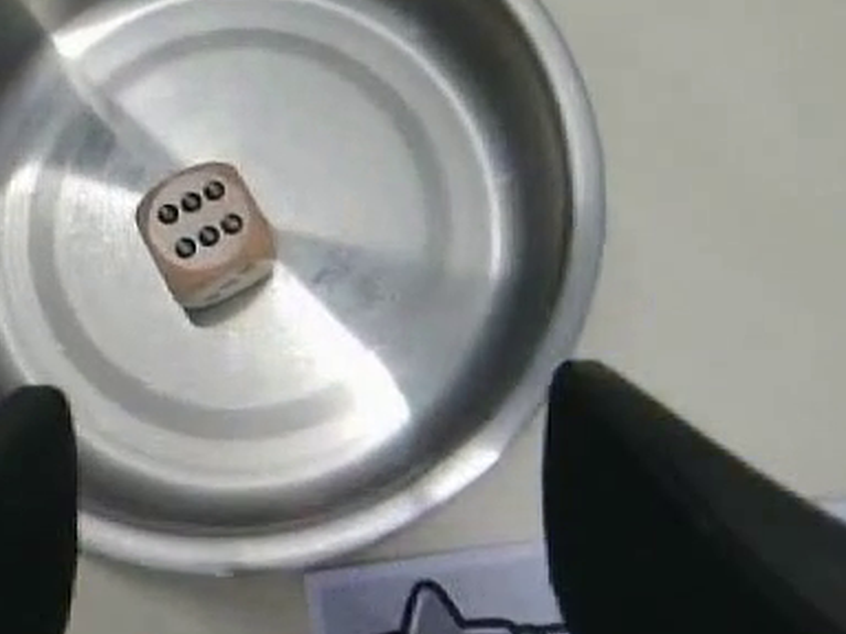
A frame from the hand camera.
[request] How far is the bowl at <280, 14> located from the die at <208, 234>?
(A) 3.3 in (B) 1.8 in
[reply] A
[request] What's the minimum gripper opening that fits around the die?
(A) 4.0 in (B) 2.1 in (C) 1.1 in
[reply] C
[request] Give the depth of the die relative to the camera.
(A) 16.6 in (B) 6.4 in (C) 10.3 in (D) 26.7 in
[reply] C
